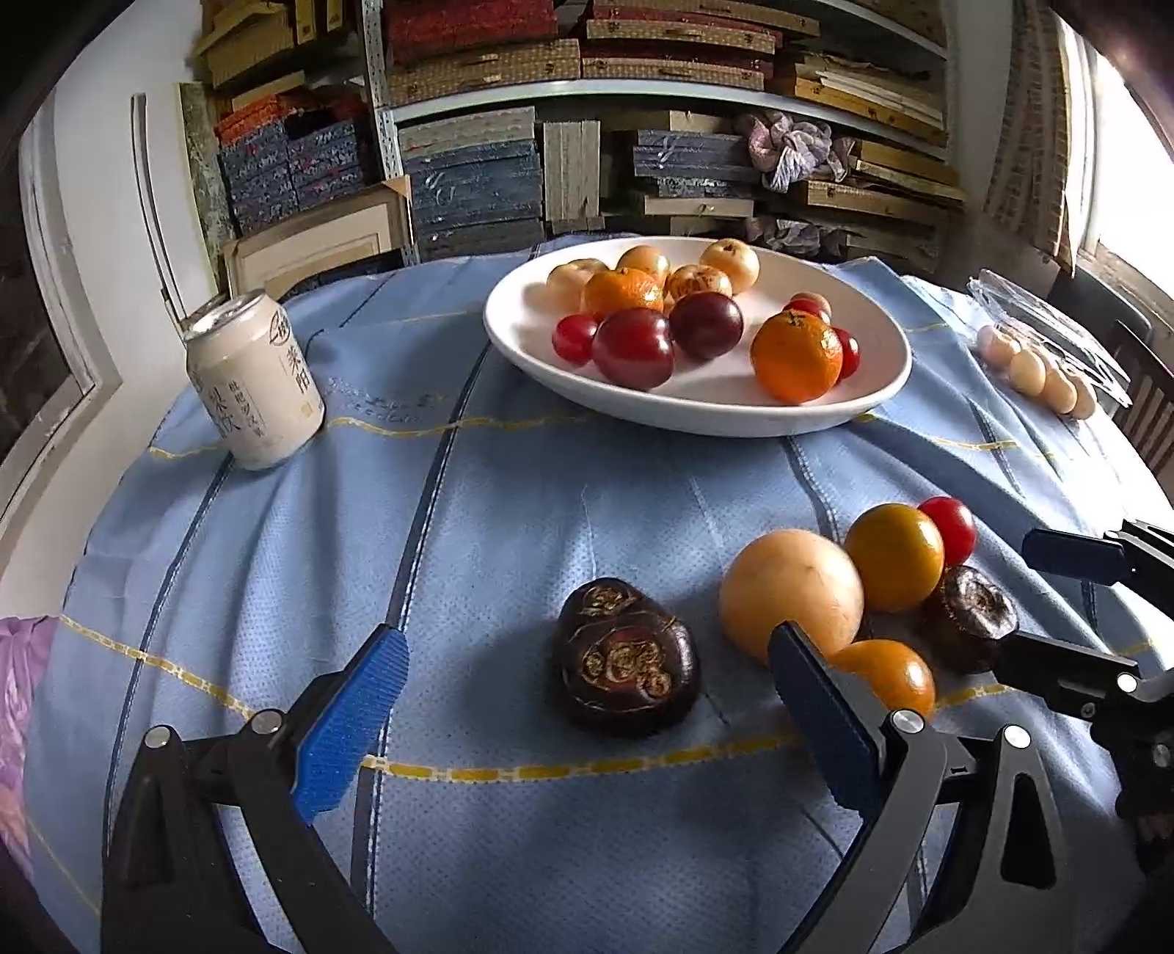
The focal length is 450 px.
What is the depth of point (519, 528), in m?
0.173
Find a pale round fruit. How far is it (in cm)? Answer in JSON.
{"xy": [792, 574], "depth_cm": 11.8}
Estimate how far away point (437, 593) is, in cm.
15.4
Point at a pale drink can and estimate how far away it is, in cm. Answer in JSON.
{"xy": [246, 362], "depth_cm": 16.7}
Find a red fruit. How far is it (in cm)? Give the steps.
Pixel: (633, 349)
Edges: (592, 349), (672, 349)
Span in pixels = 672 - 592 = 80 px
Physical span ≈ 3.7 cm
Depth = focal length · physical span / span in pixels = 450 · 3.7 / 80 = 20.8 cm
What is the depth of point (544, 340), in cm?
25.6
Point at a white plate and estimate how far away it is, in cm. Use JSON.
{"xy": [715, 412], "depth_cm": 16.1}
